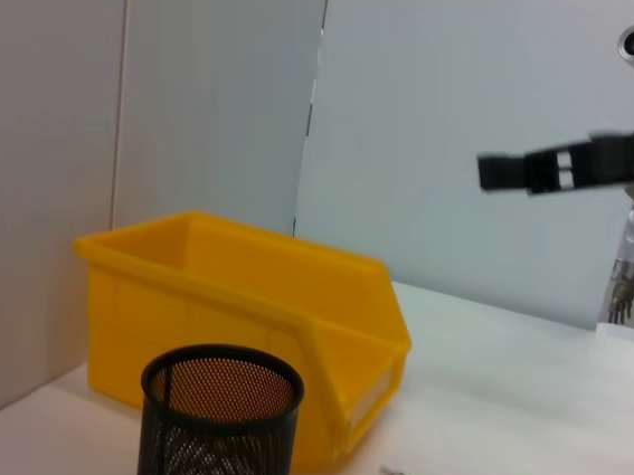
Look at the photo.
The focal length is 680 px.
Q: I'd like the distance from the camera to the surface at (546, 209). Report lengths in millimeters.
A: 810 mm
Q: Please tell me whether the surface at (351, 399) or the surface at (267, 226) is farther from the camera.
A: The surface at (267, 226)
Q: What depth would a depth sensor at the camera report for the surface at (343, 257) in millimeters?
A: 538 mm
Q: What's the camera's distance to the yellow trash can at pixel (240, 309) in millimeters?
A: 430 mm
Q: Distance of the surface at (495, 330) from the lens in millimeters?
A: 761 mm
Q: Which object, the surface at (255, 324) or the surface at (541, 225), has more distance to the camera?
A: The surface at (541, 225)
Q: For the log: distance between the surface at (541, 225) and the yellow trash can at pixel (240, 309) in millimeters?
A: 501 mm
